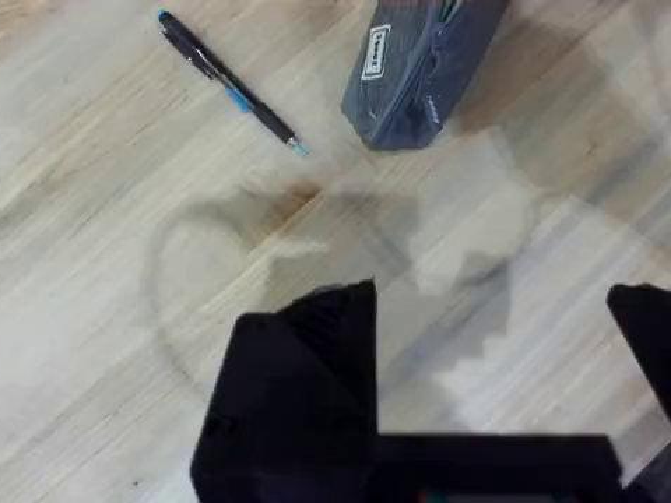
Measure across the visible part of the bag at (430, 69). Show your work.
Actual span ≈ 7.9 cm
Endpoints: (365, 40), (466, 86)
Span in the image = √((466 − 365)² + (86 − 40)²) = 111 px
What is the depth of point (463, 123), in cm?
41.2
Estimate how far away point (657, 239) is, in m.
0.44
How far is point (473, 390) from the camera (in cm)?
41.6
